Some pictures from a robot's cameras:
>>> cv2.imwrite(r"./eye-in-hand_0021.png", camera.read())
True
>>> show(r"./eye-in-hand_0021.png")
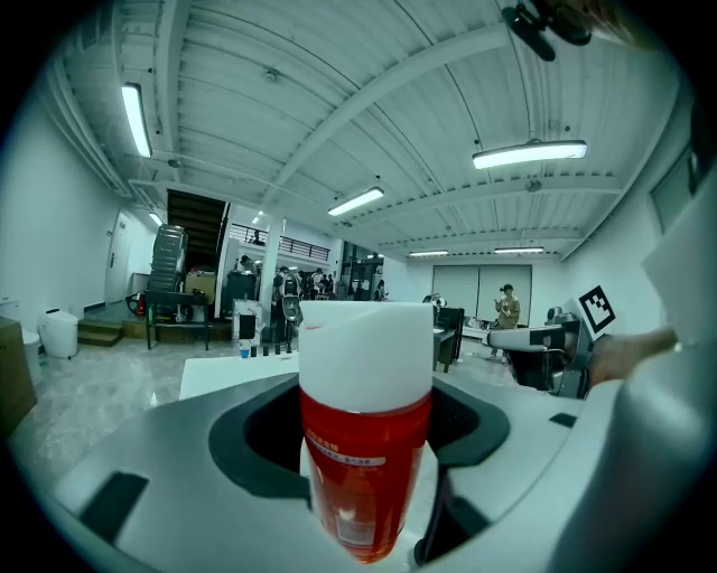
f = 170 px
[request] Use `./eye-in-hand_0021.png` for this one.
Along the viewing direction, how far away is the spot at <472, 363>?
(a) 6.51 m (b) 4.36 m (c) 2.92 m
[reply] (c) 2.92 m
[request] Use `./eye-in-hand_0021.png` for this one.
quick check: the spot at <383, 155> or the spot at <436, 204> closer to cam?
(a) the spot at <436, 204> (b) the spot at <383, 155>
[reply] (b) the spot at <383, 155>
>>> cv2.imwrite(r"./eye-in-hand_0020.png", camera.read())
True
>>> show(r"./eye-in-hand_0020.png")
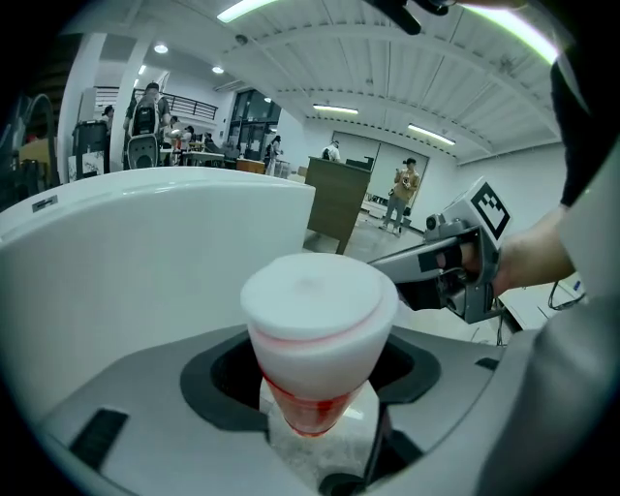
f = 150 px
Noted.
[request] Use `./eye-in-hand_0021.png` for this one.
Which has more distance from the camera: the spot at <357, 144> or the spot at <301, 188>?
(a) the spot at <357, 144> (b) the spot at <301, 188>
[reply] (b) the spot at <301, 188>
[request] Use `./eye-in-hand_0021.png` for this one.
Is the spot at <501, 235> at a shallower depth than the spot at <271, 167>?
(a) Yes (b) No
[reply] (b) No
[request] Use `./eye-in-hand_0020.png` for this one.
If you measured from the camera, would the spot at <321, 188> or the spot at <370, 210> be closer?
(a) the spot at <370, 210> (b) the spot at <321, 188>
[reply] (b) the spot at <321, 188>
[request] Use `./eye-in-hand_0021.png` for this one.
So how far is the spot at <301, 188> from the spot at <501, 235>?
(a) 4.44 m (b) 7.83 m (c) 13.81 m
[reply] (a) 4.44 m
